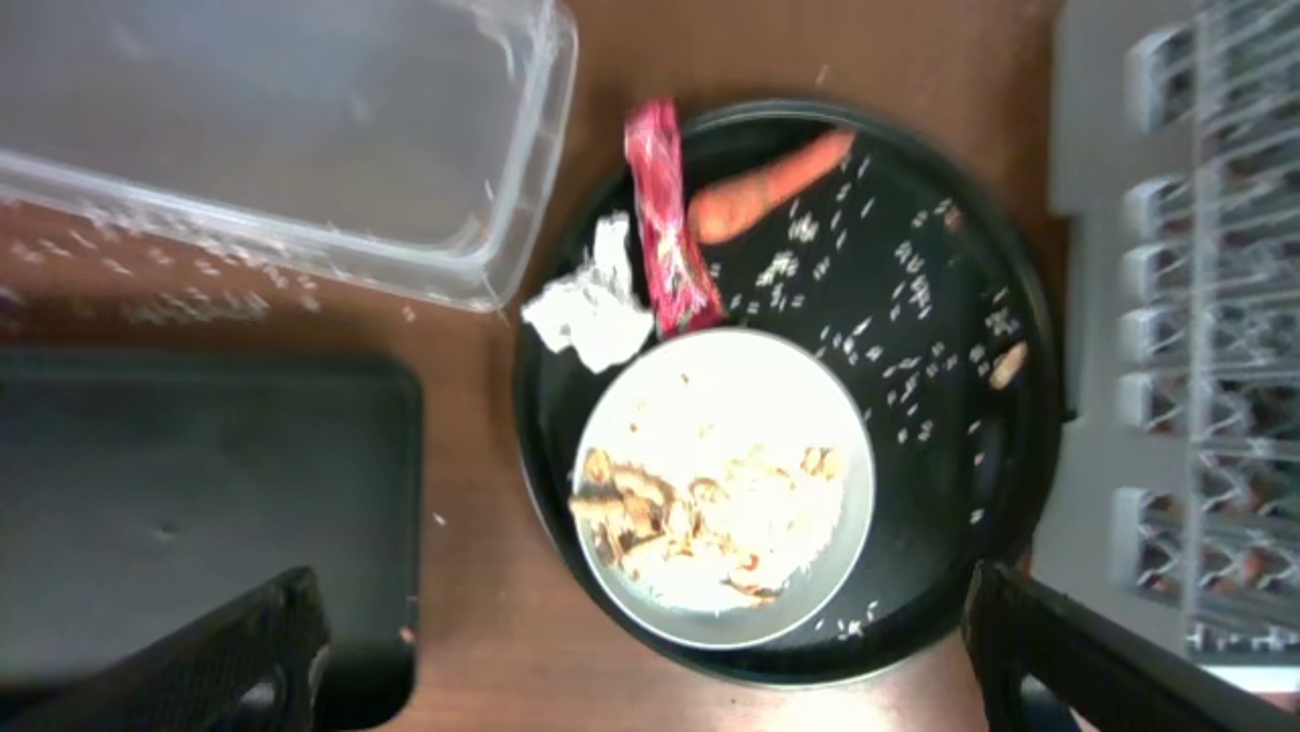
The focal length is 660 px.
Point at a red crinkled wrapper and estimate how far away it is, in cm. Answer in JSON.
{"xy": [683, 293], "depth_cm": 39.4}
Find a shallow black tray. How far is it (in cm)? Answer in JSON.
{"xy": [955, 478], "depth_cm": 44.5}
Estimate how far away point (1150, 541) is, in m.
0.389
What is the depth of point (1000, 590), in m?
0.087
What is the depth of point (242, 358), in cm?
35.5
